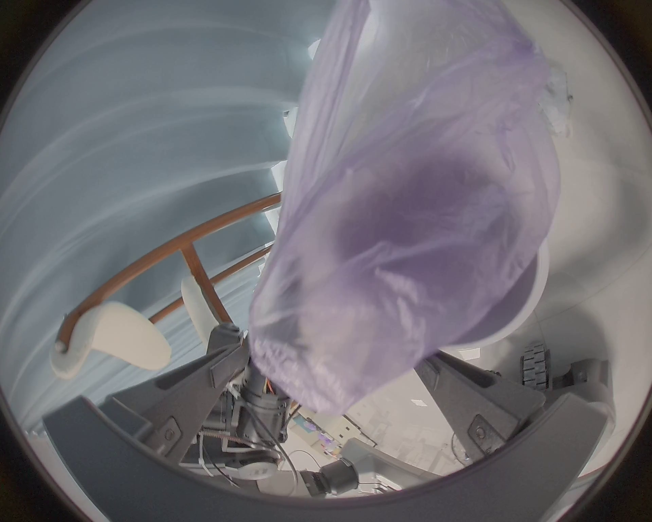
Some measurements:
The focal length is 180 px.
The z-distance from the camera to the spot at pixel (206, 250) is fifty-eight centimetres.
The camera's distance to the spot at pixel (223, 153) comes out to thirty-three centimetres.
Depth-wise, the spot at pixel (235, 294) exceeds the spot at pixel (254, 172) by fifty-seven centimetres.
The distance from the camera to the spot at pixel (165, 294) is forty-eight centimetres.
